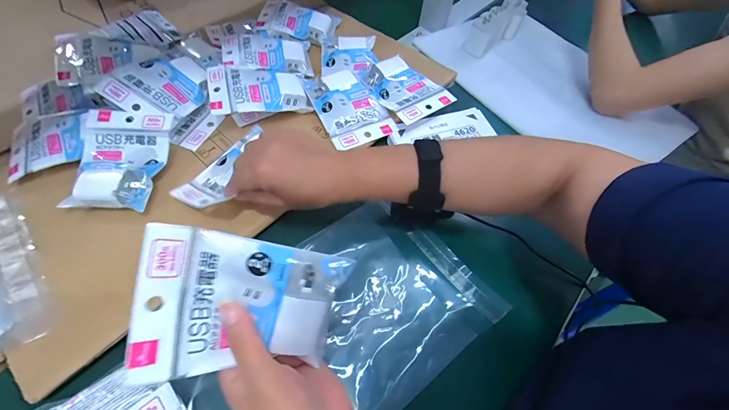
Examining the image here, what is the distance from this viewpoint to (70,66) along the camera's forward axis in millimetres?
435

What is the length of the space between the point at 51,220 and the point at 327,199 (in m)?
0.307

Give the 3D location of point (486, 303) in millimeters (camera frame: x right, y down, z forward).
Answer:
(130, 105, 343)

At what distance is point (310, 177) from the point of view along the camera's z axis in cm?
30.9

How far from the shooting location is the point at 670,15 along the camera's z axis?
63.7 centimetres

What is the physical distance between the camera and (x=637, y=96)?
472 mm

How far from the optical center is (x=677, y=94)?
1.473ft

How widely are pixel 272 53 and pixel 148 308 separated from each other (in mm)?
422

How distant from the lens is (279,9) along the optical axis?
1.829ft

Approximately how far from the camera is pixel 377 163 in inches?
12.70

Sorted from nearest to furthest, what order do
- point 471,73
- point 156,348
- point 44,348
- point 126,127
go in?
point 156,348, point 44,348, point 126,127, point 471,73

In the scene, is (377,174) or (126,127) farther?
(126,127)

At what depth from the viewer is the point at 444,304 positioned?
35.0 cm

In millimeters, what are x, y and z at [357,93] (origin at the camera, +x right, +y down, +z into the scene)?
(-10, -163, 467)

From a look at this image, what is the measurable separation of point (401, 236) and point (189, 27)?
756mm

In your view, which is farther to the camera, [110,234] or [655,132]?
[655,132]

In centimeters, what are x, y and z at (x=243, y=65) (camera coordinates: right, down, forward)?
(-17.6, -20.2, 46.6)

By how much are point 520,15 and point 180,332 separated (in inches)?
27.85

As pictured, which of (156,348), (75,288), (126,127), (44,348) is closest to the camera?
(156,348)

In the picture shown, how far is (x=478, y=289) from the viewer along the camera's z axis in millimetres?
354

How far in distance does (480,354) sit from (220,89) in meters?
0.441

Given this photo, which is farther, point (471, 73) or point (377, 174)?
point (471, 73)

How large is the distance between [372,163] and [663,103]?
1.507 feet
